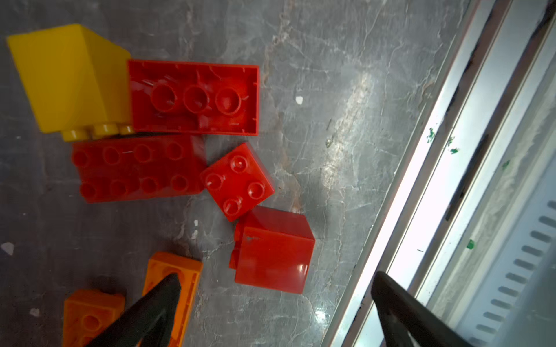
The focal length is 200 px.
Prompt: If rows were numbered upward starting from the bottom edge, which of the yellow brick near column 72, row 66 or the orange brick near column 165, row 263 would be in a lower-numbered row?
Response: the orange brick

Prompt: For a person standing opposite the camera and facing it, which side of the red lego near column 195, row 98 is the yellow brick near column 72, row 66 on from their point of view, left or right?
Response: right

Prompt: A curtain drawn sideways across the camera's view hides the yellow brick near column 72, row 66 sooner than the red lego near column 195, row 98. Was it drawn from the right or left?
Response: left

